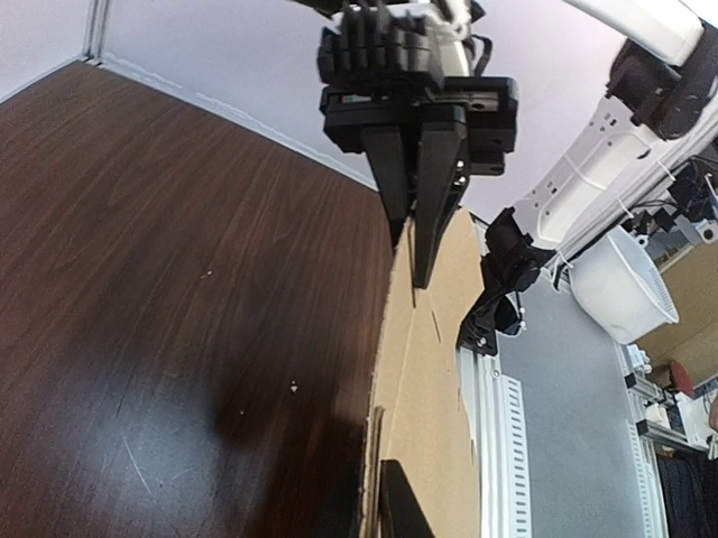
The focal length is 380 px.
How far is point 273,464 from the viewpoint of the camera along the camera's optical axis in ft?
0.879

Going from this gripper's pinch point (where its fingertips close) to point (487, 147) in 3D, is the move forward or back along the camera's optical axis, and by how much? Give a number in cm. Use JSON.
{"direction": "forward", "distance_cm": 8.8}

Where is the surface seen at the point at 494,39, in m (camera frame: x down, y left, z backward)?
(-0.336, -0.175, -0.435)

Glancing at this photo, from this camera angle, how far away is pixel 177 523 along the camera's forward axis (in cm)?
20.1

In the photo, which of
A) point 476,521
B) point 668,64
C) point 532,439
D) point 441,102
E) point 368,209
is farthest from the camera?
point 368,209

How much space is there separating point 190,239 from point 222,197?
7.5 centimetres

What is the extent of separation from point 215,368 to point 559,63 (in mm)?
582

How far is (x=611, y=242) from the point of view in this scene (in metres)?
0.605

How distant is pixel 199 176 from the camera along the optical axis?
39.7 centimetres

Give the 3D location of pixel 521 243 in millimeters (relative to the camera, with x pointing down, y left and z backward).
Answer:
(-42, -176, -410)

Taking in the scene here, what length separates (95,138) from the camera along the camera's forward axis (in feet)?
1.111

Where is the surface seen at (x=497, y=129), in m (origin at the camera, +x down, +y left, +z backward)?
(-0.073, -0.063, -0.167)

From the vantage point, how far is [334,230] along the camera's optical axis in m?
0.470

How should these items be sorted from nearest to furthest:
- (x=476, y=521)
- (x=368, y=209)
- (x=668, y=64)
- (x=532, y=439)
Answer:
(x=668, y=64) → (x=476, y=521) → (x=532, y=439) → (x=368, y=209)

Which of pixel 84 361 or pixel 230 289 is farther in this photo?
pixel 230 289

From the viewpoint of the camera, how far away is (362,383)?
0.362 metres

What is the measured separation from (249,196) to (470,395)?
34.8 centimetres

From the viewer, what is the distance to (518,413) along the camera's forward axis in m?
0.440

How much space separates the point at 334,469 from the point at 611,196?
2.062ft

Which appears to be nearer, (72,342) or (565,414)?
(72,342)

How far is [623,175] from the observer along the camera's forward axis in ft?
1.777

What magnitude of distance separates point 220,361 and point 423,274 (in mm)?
207

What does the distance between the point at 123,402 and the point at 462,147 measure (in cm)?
27.9

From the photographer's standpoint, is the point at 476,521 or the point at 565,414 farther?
the point at 565,414

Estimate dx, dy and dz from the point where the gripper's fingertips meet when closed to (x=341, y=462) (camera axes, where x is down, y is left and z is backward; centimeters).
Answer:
(10.4, 2.4, -20.7)

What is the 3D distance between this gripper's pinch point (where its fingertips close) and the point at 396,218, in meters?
0.118

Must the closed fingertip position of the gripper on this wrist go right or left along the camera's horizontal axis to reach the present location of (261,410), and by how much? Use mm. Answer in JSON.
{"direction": "left", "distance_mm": 89}
